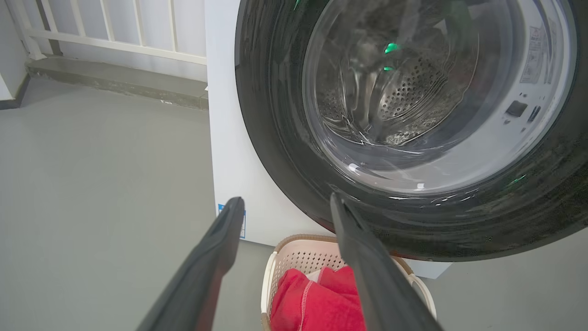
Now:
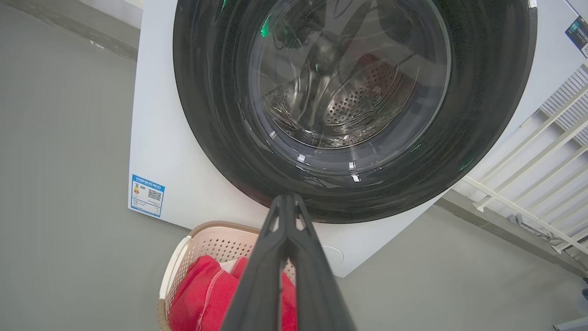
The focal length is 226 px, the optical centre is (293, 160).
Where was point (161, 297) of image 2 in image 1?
[263, 311]
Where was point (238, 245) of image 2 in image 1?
[318, 256]
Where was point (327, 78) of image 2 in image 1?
[374, 74]
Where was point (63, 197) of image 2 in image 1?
[167, 233]
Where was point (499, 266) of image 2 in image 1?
out of view
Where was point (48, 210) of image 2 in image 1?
[158, 245]
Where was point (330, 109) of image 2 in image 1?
[383, 104]
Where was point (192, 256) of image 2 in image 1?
[279, 270]
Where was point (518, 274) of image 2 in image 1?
out of view
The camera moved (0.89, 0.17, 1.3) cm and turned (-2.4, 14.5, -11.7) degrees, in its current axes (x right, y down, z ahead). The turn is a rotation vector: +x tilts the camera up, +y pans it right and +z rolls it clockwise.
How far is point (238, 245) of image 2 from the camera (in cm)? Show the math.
Match in image 1: (318, 256)
Lens distortion: small
Corrected for the turn = (318, 256) rotated by (2.4, -14.5, 11.7) degrees = (242, 244)
Shift in x = 242 - 238 = 4 px, too small to triangulate
Estimated depth ≈ 45.4 cm
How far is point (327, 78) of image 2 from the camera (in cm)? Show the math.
Match in image 1: (374, 74)
Lens distortion: small
Corrected for the turn = (374, 74) rotated by (2.4, -14.5, 11.7) degrees = (330, 81)
Shift in x = 330 - 327 = 3 px, too small to triangulate
Estimated depth ≈ 35.8 cm
